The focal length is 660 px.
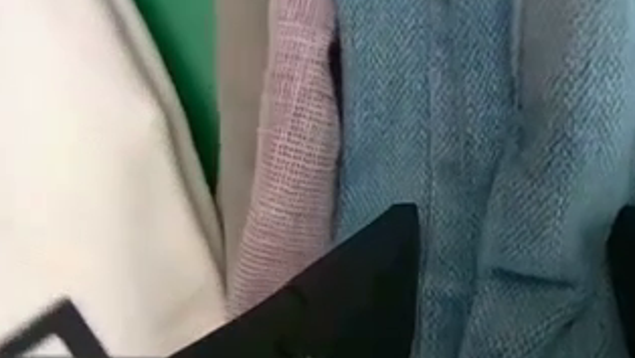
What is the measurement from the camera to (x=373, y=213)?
0.386ft

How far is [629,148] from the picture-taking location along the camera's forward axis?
0.099m

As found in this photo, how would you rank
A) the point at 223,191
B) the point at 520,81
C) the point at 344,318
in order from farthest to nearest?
the point at 223,191
the point at 520,81
the point at 344,318

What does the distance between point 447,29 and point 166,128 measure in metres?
0.078

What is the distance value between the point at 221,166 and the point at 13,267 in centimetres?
5.1

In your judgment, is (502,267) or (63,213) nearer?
(502,267)

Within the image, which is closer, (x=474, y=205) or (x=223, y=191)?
(x=474, y=205)

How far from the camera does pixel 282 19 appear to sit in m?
0.121

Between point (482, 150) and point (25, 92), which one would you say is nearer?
point (482, 150)

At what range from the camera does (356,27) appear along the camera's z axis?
11.4 cm

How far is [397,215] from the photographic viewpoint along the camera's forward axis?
0.333 feet

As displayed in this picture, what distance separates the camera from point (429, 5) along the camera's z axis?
0.110m

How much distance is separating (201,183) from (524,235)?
86mm

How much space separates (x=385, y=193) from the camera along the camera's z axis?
11.6cm

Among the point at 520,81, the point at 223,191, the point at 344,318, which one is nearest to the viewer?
the point at 344,318

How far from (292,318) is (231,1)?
10.4 cm

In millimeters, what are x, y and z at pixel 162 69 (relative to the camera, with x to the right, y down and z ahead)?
(-35, -26, 161)

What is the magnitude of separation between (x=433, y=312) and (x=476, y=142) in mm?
30

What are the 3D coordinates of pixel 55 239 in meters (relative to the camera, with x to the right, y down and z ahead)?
(-0.058, 0.013, 0.163)

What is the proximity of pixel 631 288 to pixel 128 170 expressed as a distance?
0.375ft

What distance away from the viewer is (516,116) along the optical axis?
0.342 feet

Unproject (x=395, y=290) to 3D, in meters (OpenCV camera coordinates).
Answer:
(0.010, 0.014, 0.084)

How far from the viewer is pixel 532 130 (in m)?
0.100
